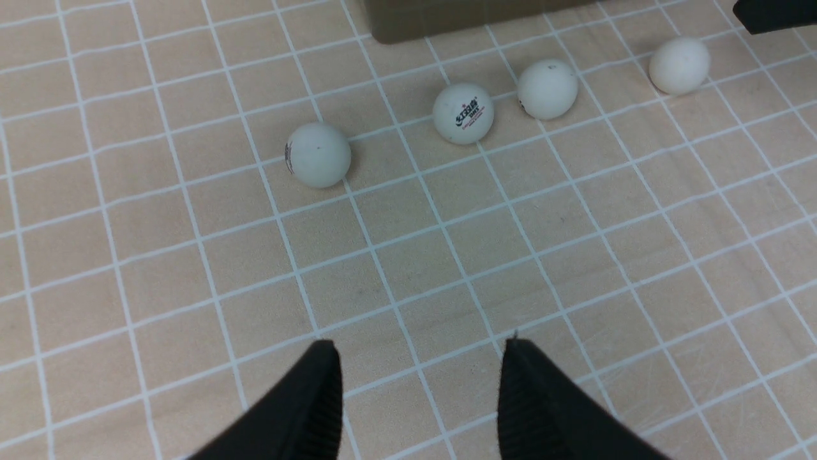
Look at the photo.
Operator: Jaw opening for the table tennis ball at <319, 151>, in millimeters? Answer in a sentence.
Robot: I'd estimate 39 mm.
Operator: How far off is the table tennis ball at <319, 151> from whoever took this picture, in millimeters? Answer in a sentence.
Robot: I'd estimate 338 mm.
